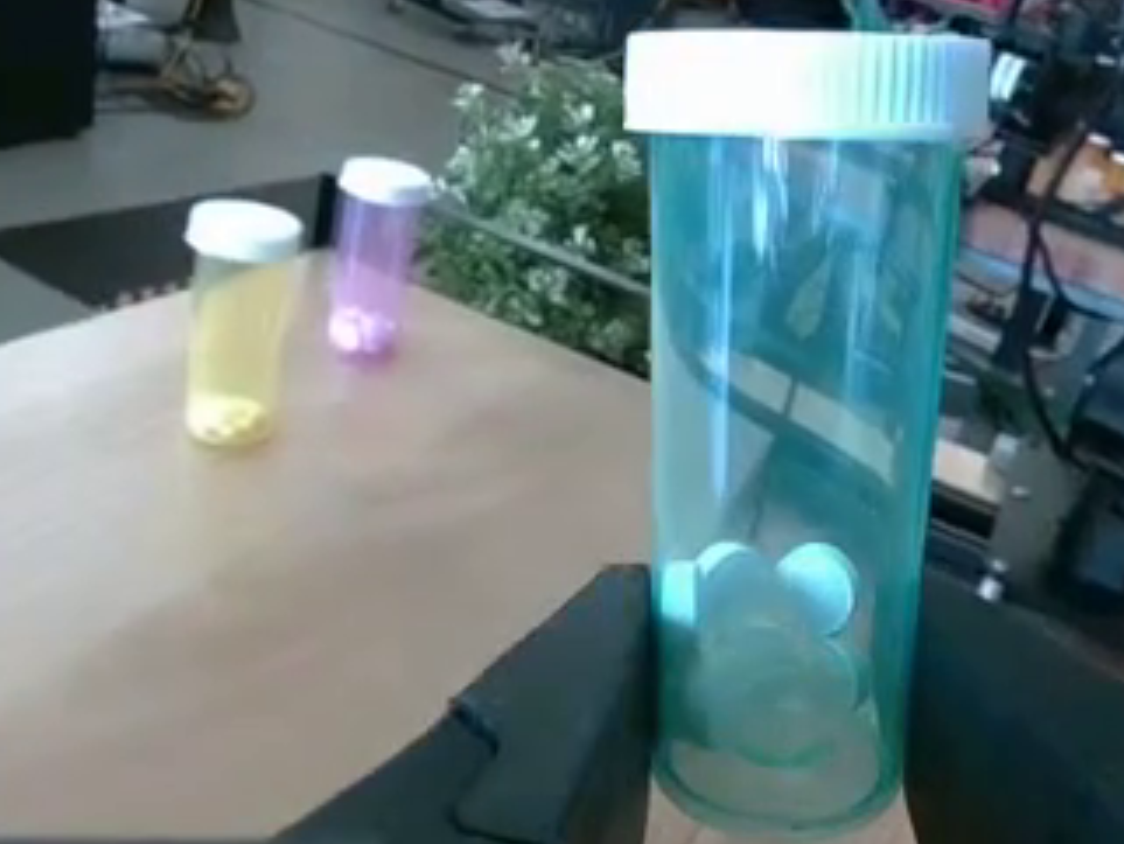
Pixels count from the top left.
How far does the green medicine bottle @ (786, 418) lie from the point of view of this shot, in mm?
From where the picture was taken, the green medicine bottle @ (786, 418) is about 85 millimetres away.
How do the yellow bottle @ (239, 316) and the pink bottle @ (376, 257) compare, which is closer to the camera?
Depth-wise, of the yellow bottle @ (239, 316) and the pink bottle @ (376, 257), the nearer is the yellow bottle.
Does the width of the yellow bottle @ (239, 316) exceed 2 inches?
No
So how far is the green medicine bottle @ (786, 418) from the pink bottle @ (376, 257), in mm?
Between the green medicine bottle @ (786, 418) and the pink bottle @ (376, 257), the distance is 298 millimetres.
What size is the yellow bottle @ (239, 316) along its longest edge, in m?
The longest visible dimension of the yellow bottle @ (239, 316) is 0.065 metres.
